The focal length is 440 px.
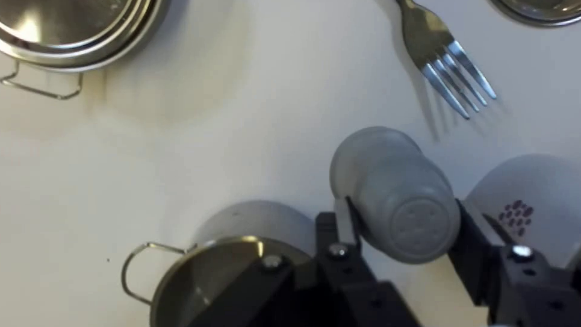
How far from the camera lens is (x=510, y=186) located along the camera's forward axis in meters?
0.226

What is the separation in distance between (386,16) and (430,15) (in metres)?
0.023

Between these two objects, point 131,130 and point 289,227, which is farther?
point 131,130

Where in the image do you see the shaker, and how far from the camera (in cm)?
(398,195), 13.9 cm

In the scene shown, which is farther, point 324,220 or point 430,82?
point 430,82

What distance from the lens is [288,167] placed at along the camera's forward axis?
0.259 metres

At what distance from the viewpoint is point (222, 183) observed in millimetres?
263

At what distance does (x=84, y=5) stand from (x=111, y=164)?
0.296ft

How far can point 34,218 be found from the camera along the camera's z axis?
0.900ft

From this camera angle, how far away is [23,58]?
0.214 meters

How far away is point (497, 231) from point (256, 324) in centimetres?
8.8

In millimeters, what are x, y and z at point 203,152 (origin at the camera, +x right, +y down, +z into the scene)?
(-50, -6, 259)

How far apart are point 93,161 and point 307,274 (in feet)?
0.613

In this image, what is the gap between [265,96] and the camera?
0.819 feet

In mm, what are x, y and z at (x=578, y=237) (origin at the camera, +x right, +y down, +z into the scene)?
(113, 29, 165)

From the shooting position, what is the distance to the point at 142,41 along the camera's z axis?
0.735ft

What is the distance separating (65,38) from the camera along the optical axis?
21.3 centimetres

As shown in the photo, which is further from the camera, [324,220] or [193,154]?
[193,154]
